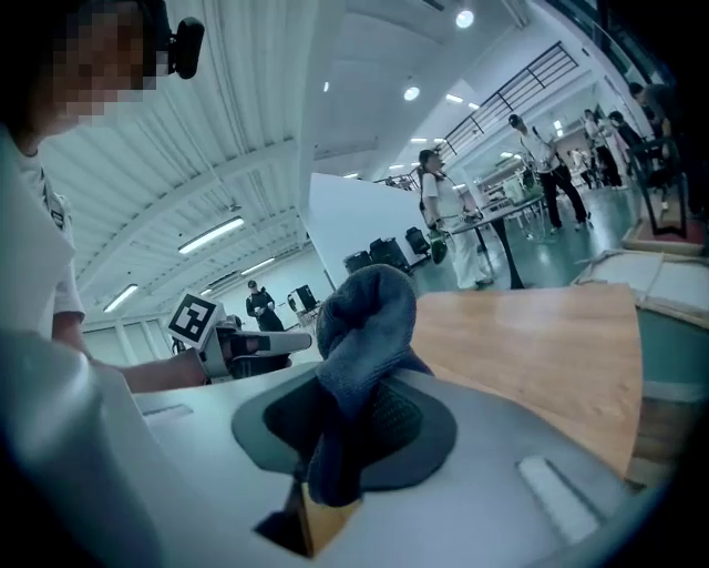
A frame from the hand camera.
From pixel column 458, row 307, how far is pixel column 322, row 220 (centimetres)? 349.5 cm.
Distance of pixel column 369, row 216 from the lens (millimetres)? 4253 mm.
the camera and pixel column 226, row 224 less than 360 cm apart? Yes.
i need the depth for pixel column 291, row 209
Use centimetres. 351.4 cm.
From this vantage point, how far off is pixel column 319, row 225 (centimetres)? 357.8 cm.
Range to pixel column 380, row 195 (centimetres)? 463.1 cm.
